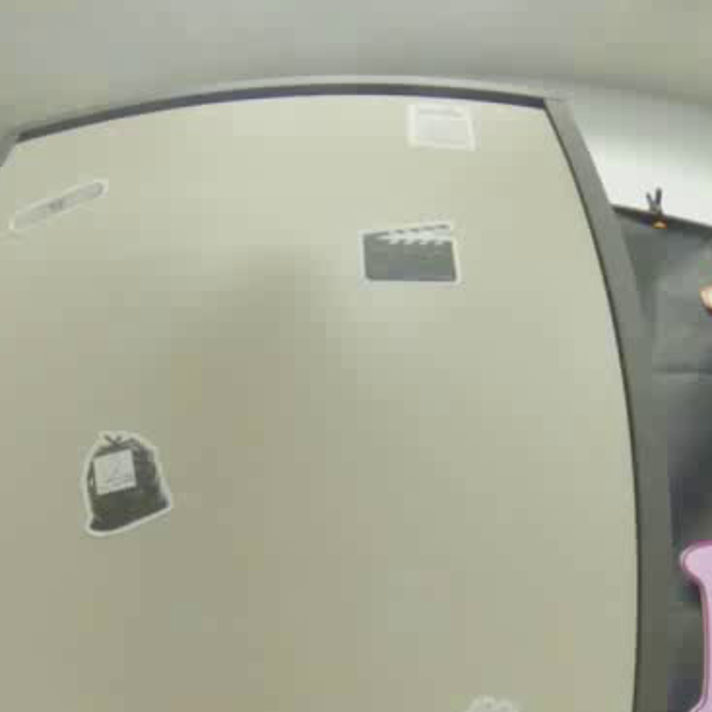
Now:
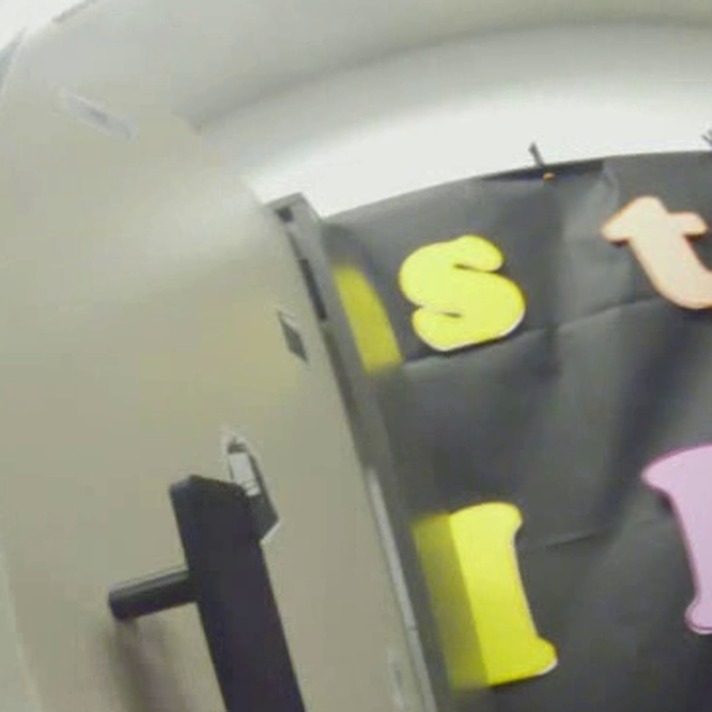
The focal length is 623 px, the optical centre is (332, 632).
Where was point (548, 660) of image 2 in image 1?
hidden
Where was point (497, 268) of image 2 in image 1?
hidden
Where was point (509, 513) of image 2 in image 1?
hidden
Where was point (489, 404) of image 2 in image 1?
hidden
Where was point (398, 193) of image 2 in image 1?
hidden
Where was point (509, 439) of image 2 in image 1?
hidden
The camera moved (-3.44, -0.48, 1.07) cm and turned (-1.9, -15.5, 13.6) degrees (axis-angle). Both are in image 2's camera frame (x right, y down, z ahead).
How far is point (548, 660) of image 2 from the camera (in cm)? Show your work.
Match in image 1: hidden, so can't triangulate
Estimated depth ≈ 90.1 cm
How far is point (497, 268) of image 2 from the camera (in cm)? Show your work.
Match in image 1: hidden, so can't triangulate
Estimated depth ≈ 88.4 cm
